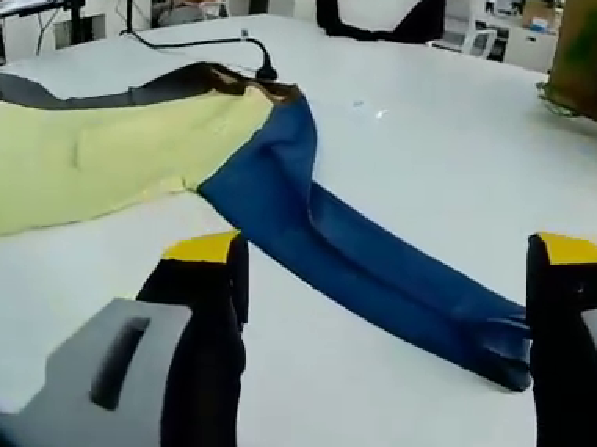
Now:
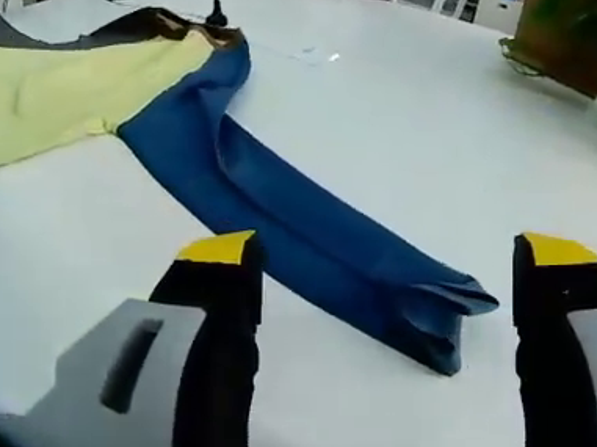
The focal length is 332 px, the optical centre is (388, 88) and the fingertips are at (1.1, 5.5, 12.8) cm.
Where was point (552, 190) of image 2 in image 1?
[593, 226]
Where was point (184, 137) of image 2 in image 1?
[266, 194]
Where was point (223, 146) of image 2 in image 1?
[306, 204]
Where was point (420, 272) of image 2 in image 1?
[494, 308]
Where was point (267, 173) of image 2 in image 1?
[350, 227]
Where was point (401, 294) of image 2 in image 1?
[481, 328]
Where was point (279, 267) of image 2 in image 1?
[371, 311]
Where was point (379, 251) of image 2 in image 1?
[459, 294]
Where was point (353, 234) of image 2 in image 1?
[434, 280]
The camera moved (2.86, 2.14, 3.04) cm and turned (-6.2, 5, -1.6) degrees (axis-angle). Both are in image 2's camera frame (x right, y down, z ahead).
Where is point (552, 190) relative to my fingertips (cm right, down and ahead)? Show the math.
Match in image 1: (593, 226)
Lens distortion: too large to triangulate
Depth by eye ~ 25.7 cm
Right of the camera ~ 14.5 cm
Down from the camera ~ 9.0 cm
From the fingertips = (right, down, depth) - fingertips = (14.5, 9.0, 25.7) - (1.1, 5.5, 12.8) = (13.4, 3.5, 12.9) cm
Between the fingers? no
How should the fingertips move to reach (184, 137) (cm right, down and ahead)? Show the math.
Match in image 1: (266, 194)
Lens distortion: too large to triangulate
Depth by eye ~ 21.0 cm
Right of the camera ~ -15.1 cm
Down from the camera ~ 3.6 cm
From the fingertips = (right, down, depth) - fingertips = (-15.1, 3.6, 21.0) - (1.1, 5.5, 12.8) = (-16.2, -1.9, 8.2) cm
Between the fingers? no
